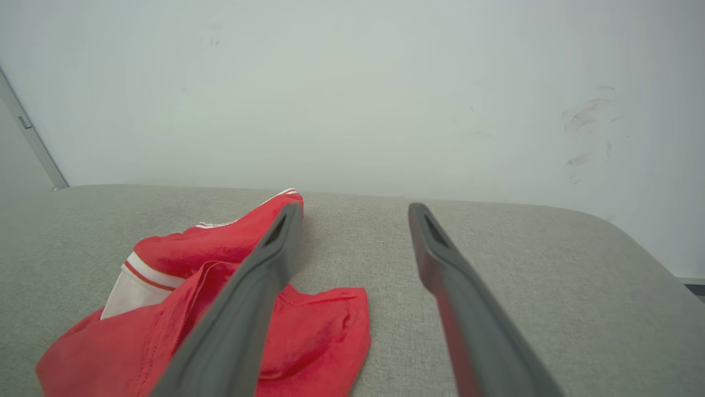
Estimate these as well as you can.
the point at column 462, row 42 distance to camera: 18.9 in.
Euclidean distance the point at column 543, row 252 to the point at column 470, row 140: 11.6 in.
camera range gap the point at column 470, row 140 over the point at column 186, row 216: 5.8 in.
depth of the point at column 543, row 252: 12.9 in.
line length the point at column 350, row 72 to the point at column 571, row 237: 18.1 in.
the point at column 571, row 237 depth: 14.0 in.
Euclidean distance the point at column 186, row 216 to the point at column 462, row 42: 21.9 in.
